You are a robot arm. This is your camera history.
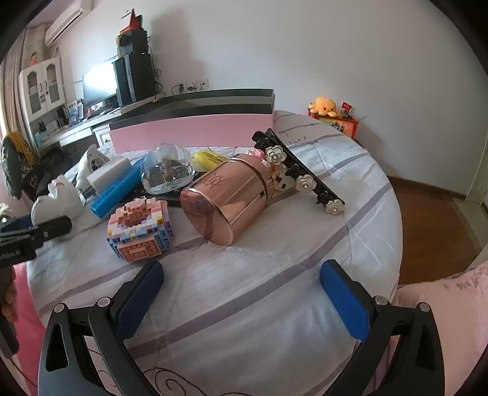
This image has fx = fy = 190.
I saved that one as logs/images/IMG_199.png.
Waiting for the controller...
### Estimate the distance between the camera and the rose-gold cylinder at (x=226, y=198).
109 millimetres.

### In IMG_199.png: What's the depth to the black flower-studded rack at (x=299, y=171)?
137 millimetres.

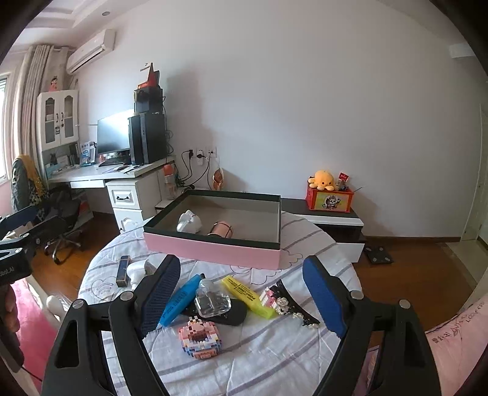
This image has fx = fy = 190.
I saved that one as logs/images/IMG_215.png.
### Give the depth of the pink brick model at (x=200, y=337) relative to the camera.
192 millimetres.

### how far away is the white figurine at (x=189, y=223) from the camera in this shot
392 millimetres.

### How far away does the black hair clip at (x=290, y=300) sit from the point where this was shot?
222 millimetres.

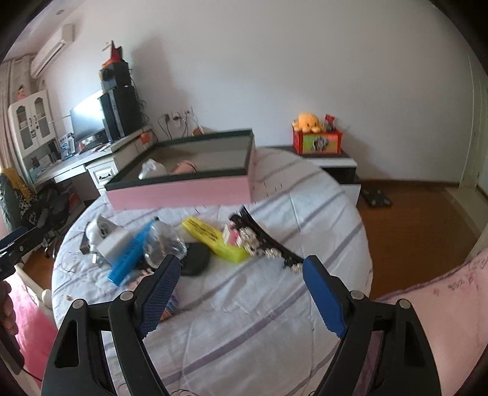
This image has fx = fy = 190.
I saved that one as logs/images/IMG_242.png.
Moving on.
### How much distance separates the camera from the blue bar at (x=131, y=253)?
192 millimetres.

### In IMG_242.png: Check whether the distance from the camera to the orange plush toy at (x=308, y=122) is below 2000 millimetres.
Yes.

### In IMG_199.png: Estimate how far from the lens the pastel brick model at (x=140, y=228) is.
110 millimetres.

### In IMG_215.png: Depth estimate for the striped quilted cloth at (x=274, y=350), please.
182 millimetres.

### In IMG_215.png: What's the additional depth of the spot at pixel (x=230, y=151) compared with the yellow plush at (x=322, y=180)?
213 millimetres.

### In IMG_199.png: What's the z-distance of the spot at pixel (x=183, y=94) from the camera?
402 millimetres.

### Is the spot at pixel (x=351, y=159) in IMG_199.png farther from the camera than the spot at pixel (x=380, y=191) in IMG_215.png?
No.

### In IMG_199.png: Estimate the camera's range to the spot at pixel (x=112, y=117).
819 millimetres.

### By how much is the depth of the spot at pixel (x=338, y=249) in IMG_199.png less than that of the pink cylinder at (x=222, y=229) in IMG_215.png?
265 millimetres.

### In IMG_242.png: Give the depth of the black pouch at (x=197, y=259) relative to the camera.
194 millimetres.

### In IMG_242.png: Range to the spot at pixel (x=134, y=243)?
204 millimetres.

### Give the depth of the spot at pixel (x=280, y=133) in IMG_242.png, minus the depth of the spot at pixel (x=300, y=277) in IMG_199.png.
1201 millimetres.

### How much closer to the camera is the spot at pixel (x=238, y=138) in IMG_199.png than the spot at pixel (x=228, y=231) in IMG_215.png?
144 millimetres.

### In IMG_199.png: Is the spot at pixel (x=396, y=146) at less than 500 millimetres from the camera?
No.

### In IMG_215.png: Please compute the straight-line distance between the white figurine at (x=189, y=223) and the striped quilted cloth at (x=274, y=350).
297 millimetres.

